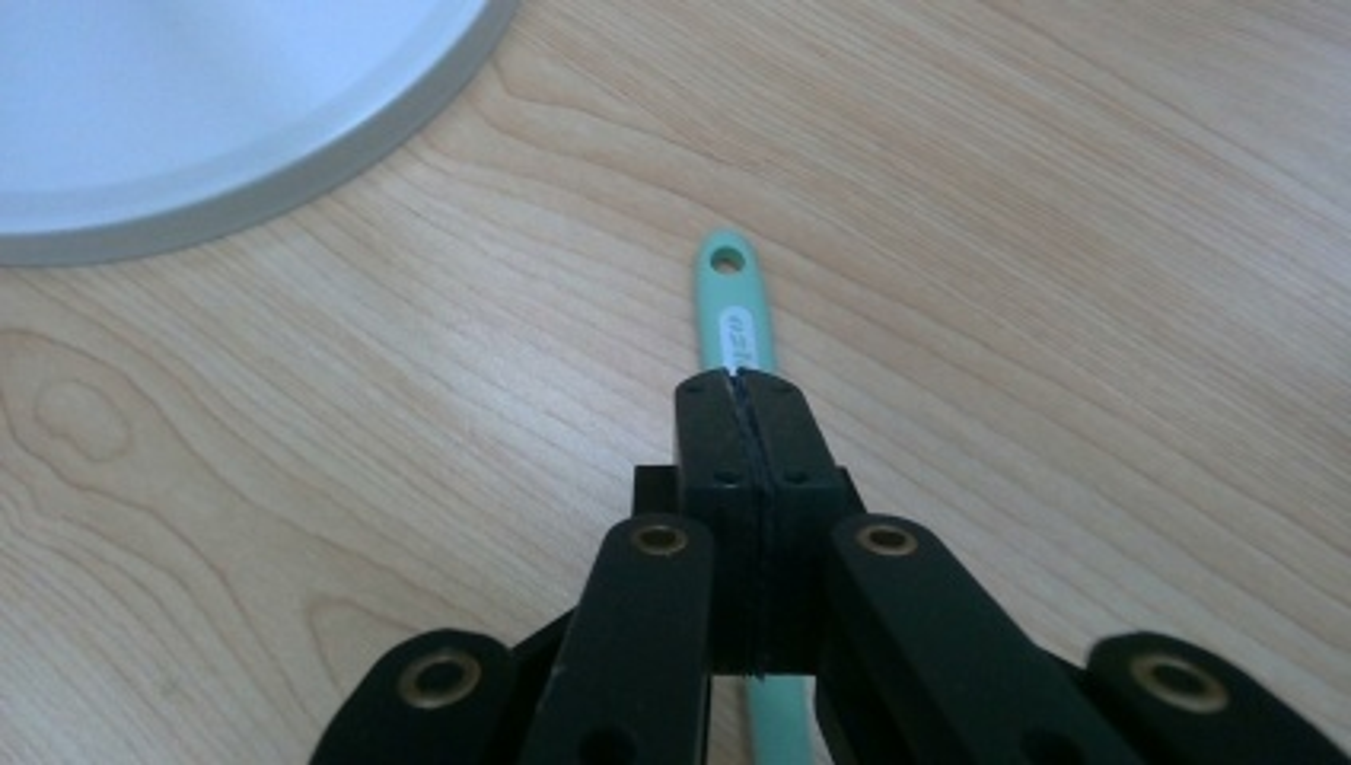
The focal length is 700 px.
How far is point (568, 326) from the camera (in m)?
0.15
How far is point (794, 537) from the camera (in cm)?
7.8
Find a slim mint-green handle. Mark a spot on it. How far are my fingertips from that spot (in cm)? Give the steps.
Where the fingertips would meet: at (729, 422), depth: about 11.2 cm
Slim mint-green handle: at (728, 285), depth: about 15.1 cm
Ahead = object depth - fingertip depth = 15.1 - 11.2 = 3.9 cm
Right of the fingertips: about 0.3 cm
Down from the fingertips: about -2.8 cm
Total distance = sqrt(ahead^2 + right^2 + down^2) = sqrt(3.9^2 + 0.3^2 + (-2.8)^2) = 4.8 cm
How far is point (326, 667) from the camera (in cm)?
12.4
